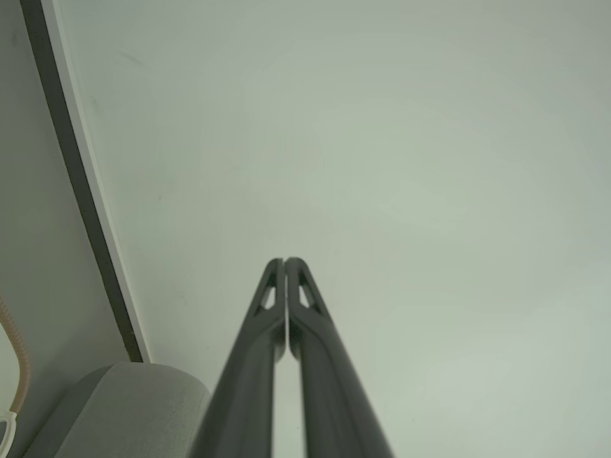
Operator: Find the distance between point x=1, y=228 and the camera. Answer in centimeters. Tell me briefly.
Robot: The depth of point x=1, y=228 is 47.9 centimeters.
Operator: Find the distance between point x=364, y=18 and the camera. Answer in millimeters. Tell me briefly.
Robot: The depth of point x=364, y=18 is 547 millimeters.
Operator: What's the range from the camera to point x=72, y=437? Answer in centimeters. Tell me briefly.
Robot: The estimated depth of point x=72, y=437 from the camera is 49.1 centimeters.
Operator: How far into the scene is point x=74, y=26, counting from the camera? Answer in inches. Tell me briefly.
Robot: The estimated depth of point x=74, y=26 from the camera is 20.5 inches.
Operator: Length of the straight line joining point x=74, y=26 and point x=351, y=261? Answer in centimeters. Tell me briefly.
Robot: In the real scene, point x=74, y=26 and point x=351, y=261 are separated by 73.5 centimeters, point to point.
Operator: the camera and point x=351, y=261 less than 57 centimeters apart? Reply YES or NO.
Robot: NO.
